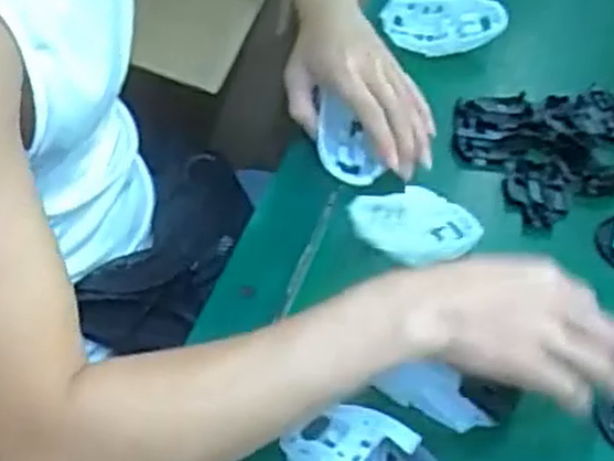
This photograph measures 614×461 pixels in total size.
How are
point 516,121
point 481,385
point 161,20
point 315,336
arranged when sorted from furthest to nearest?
point 161,20
point 516,121
point 481,385
point 315,336

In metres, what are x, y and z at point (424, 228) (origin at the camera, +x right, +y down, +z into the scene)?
(0.089, -0.001, 0.667)

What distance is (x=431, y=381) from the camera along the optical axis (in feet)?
1.910

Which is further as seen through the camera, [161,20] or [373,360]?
[161,20]

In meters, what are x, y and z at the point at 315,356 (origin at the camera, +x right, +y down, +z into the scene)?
(0.005, 0.071, 0.489)

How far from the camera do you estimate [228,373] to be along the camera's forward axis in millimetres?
476

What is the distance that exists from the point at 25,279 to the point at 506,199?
42.5cm

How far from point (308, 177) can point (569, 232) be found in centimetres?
21.9

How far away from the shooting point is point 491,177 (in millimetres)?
746

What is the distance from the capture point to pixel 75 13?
59.2cm

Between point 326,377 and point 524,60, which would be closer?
point 326,377

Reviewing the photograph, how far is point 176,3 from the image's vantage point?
939mm

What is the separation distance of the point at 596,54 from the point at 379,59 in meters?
0.261

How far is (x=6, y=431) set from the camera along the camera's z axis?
1.495 feet

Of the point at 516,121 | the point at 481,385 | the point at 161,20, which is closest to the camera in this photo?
the point at 481,385

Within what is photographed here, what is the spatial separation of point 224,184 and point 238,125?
196mm

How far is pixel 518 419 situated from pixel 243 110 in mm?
532

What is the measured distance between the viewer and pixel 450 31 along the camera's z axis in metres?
0.834

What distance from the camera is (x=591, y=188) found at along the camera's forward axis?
2.435ft

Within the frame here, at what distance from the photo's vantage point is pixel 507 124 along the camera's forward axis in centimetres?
78.0

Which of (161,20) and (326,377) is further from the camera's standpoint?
(161,20)

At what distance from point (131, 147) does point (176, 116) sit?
70 mm

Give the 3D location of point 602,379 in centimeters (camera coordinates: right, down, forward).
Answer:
(17.6, 8.9, 52.2)
